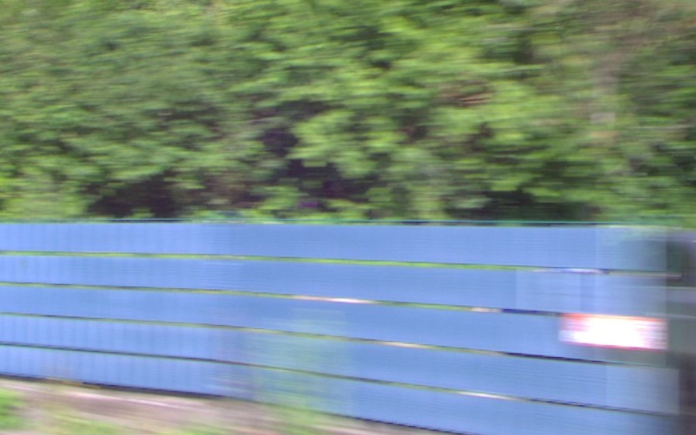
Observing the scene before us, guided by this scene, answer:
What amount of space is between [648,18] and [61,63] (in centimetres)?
847

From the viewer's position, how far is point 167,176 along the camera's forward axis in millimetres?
13233

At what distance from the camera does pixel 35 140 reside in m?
12.6

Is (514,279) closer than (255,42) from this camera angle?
Yes

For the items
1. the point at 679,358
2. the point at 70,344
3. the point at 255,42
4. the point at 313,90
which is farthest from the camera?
the point at 255,42

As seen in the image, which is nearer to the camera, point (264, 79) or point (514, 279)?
point (514, 279)

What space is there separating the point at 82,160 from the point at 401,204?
16.2 feet

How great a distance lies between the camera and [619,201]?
1079 centimetres

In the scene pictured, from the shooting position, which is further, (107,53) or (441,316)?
(107,53)

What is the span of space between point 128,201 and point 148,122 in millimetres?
1883

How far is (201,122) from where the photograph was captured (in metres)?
13.1

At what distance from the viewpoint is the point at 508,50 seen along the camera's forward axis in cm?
1149

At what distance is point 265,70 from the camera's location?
38.7 feet

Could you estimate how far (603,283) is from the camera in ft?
12.1

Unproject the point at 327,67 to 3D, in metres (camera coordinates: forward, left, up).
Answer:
(10.70, 0.29, 1.96)

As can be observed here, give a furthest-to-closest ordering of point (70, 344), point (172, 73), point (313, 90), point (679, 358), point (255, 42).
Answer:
point (255, 42) > point (172, 73) > point (313, 90) > point (679, 358) > point (70, 344)

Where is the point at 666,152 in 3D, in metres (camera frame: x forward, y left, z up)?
(11.95, -4.56, 0.92)

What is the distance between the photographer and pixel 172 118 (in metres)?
14.3

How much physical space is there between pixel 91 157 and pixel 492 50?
6.08 meters

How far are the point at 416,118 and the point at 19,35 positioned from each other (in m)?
6.68

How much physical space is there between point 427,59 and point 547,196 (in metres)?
2.58

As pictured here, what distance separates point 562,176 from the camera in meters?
11.3

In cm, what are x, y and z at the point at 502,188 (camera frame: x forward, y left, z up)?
(1104, -208, 39)
